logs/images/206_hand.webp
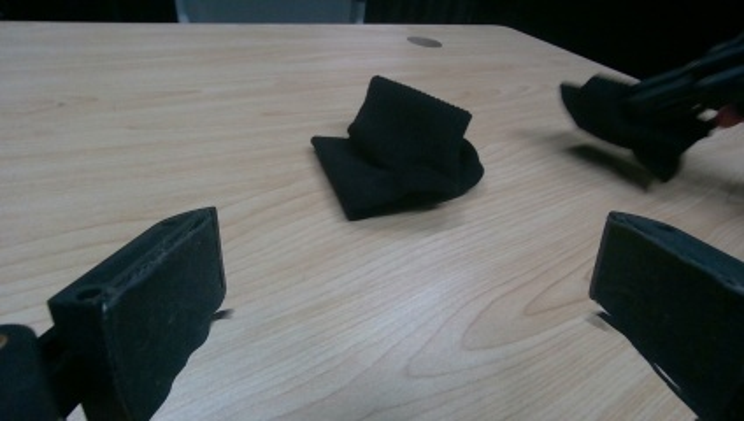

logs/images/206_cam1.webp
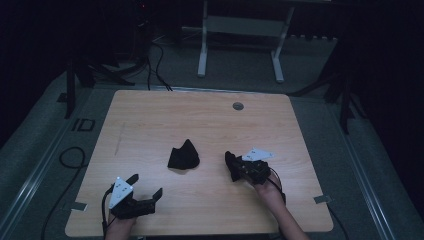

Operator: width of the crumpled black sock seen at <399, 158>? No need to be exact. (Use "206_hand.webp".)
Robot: 97 millimeters.
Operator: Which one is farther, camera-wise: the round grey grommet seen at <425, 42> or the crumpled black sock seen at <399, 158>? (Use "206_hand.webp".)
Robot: The round grey grommet.
